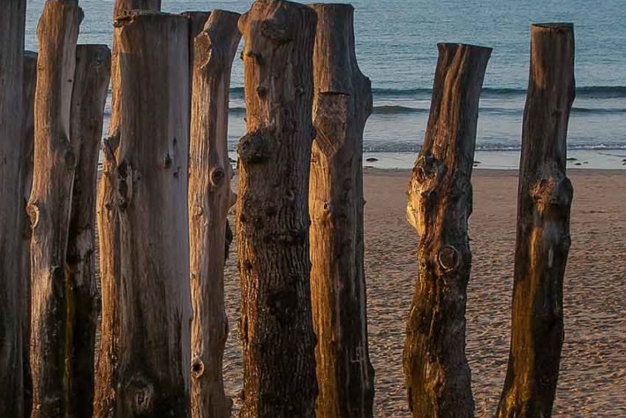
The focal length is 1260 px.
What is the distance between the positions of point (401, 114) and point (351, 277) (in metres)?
25.6

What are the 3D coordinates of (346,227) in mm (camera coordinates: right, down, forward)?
(114, 64, 4364)

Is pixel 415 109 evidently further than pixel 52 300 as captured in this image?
Yes

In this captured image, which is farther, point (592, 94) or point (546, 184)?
point (592, 94)

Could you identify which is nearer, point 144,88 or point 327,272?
point 144,88

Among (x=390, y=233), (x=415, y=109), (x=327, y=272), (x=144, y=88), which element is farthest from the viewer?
(x=415, y=109)

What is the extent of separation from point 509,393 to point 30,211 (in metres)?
1.90

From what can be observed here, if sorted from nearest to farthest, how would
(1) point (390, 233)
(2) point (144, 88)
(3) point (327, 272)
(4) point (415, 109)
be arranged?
1. (2) point (144, 88)
2. (3) point (327, 272)
3. (1) point (390, 233)
4. (4) point (415, 109)

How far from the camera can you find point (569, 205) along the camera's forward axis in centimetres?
471

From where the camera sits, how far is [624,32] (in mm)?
55537

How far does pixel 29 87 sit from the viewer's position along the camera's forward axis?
458cm

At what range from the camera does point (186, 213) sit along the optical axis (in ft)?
12.2

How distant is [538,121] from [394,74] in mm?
34855

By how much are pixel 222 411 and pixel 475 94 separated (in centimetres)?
147

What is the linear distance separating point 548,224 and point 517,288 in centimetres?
26

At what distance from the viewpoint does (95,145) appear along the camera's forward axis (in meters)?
4.76

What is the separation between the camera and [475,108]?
4.74 meters

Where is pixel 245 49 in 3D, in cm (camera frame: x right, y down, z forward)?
(-21, -49, 391)

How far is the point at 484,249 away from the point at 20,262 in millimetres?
9688

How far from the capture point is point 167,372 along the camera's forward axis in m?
3.58

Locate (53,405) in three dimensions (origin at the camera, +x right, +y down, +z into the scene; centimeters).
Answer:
(-95, 72, 455)

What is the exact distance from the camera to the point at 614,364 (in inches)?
346

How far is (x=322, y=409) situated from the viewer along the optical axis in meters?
4.39
